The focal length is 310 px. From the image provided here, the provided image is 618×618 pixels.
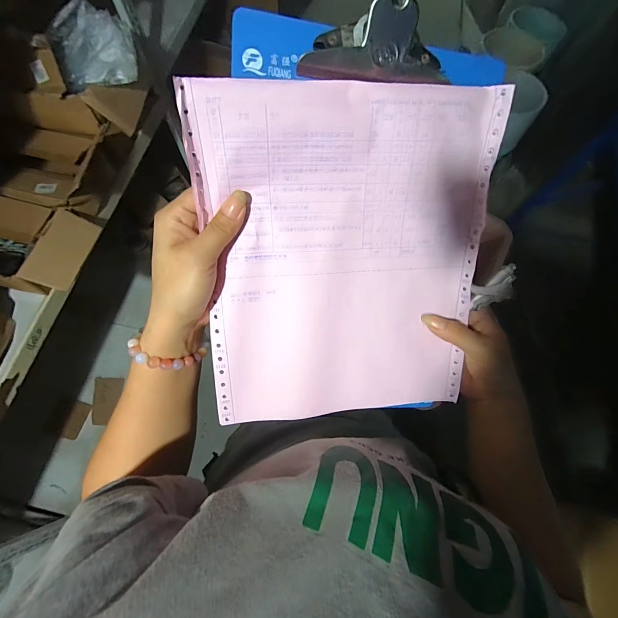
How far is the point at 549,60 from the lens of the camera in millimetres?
1964

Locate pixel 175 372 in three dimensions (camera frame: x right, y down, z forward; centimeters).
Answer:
(-12.0, 5.7, 28.2)

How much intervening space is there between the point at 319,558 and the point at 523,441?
25.3 cm

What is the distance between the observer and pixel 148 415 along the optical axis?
0.943 ft

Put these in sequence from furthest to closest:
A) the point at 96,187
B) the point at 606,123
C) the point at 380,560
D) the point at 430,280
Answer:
the point at 606,123
the point at 96,187
the point at 430,280
the point at 380,560

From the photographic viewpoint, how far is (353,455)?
0.774 ft

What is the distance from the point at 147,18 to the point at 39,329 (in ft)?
3.636

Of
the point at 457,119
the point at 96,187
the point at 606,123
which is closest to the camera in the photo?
the point at 457,119

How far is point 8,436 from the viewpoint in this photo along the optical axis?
112.0 centimetres

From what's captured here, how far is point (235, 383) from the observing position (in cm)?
28.6

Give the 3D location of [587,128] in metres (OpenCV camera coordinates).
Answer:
(1.278, -0.826, 1.444)

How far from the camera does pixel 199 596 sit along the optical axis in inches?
5.80

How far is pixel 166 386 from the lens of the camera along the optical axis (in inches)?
11.14

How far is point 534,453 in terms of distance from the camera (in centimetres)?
31.8

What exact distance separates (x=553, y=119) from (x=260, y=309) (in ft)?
6.804

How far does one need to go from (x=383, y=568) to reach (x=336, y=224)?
0.233 metres

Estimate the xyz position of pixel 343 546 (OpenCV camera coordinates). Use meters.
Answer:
(0.020, 0.137, 0.182)

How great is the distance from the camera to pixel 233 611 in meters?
0.146

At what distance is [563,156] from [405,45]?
192.7cm

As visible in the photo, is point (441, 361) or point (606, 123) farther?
point (606, 123)

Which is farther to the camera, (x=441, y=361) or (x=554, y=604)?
(x=441, y=361)

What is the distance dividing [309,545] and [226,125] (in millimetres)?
266

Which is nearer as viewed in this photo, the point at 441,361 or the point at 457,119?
the point at 457,119
